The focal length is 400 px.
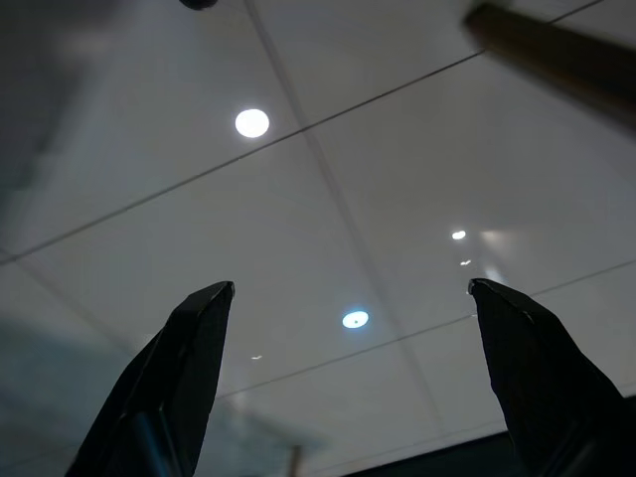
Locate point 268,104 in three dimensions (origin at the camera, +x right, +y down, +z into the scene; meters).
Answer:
(-0.083, -0.214, 0.664)

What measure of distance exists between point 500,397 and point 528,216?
0.804 metres

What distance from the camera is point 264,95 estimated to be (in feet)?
2.166

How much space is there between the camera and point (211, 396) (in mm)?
92

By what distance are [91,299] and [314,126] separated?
61.9cm

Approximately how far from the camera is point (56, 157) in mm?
736

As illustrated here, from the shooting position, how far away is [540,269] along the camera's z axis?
34.18 inches

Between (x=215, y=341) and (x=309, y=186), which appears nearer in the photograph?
(x=215, y=341)

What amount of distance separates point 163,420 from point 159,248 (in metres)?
0.799

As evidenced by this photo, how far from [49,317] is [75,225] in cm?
27.9

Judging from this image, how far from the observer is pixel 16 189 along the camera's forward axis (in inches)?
29.59

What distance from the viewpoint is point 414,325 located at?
3.121ft

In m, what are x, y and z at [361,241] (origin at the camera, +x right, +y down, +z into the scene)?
(0.087, 0.017, 0.825)

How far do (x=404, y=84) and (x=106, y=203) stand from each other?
584mm

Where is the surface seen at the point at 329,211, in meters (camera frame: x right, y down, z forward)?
(0.020, -0.044, 0.783)

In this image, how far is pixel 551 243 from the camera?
836mm

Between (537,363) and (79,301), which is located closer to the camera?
(537,363)

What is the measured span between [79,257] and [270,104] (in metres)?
0.511

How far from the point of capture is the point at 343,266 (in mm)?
855

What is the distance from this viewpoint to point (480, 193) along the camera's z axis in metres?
0.781

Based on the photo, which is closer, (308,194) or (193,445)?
(193,445)
